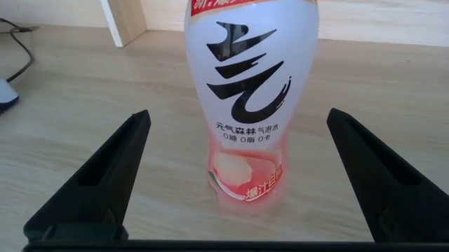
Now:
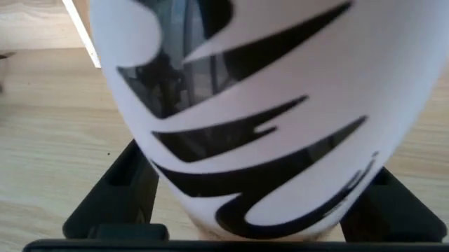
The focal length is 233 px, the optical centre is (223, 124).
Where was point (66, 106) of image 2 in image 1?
[93, 77]
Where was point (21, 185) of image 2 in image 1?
[63, 133]
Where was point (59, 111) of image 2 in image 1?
[87, 81]
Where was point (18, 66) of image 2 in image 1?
[44, 39]
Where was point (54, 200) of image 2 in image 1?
[91, 145]
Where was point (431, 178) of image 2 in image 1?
hidden
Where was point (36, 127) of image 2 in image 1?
[68, 91]
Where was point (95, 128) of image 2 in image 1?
[119, 96]
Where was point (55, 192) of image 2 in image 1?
[91, 139]
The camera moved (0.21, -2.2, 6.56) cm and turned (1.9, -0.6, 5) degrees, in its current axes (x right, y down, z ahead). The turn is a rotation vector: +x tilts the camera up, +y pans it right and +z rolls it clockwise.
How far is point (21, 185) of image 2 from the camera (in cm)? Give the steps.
Match in image 1: (63, 133)
Lens distortion: small
Without the rotation = (63, 133) rotated by (-1.9, 0.6, -5) degrees = (68, 154)
Parallax in x = 68 - 21 = 47 px
Pixels from centre = 68 - 223 = -155 px
Depth = (focal length * move right - pixels from centre * move ahead) / parallax = (233 * 0.21 - (-155) * 6.56) / 47 = (48.93 - (-1016.8)) / 47 = 1065.73 / 47 = 22.7 cm
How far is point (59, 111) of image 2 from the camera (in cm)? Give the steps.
Match in image 1: (87, 81)
Lens distortion: small
Without the rotation = (87, 81) rotated by (-1.9, 0.6, -5) degrees = (88, 101)
Parallax in x = 88 - 59 = 29 px
Pixels from centre = 88 - 223 = -135 px
Depth = (focal length * move right - pixels from centre * move ahead) / parallax = (233 * 0.21 - (-135) * 6.56) / 29 = (48.93 - (-885.6)) / 29 = 934.53 / 29 = 32.2 cm
